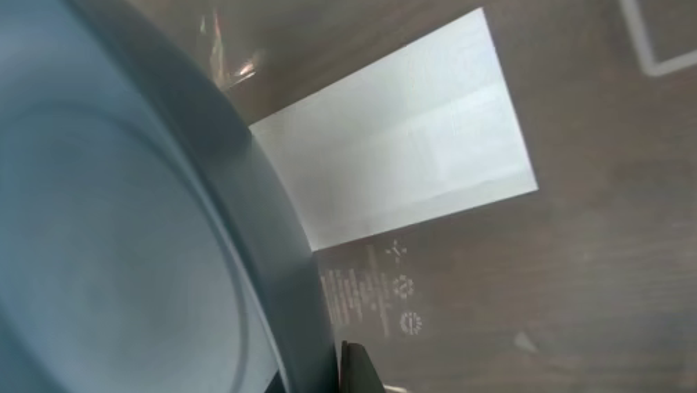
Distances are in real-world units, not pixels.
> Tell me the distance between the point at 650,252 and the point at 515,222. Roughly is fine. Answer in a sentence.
The distance is about 4 cm.
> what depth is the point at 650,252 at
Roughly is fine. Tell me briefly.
Depth: 15 cm.
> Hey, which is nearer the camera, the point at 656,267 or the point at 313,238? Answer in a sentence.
That would be the point at 656,267.
